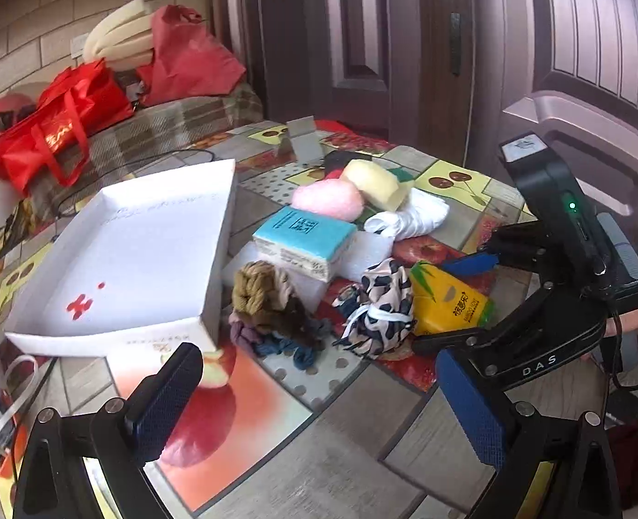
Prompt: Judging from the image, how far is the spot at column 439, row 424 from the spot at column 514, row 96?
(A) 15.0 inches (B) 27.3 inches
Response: B

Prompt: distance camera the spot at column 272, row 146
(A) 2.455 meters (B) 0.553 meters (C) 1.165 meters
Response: B

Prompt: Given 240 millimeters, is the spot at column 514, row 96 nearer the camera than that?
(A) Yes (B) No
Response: B

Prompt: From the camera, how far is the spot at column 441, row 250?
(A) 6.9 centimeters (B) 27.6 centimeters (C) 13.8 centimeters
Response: B

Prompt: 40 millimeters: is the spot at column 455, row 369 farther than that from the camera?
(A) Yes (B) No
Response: A

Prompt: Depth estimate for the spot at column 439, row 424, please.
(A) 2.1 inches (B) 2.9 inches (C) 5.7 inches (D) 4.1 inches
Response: C

